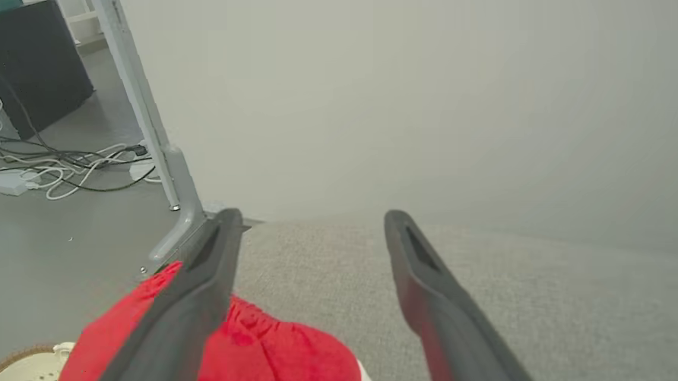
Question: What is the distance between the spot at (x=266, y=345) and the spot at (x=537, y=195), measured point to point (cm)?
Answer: That's roughly 47.3 cm.

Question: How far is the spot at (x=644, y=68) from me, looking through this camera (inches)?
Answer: I'd say 15.9 in.

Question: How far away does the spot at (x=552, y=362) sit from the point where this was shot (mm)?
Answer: Approximately 192 mm.

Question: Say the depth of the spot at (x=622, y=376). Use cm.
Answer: Maybe 18.2 cm.

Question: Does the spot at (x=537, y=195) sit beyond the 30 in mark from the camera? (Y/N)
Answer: N.

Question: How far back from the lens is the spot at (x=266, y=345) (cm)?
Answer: 17.7 cm, roughly.

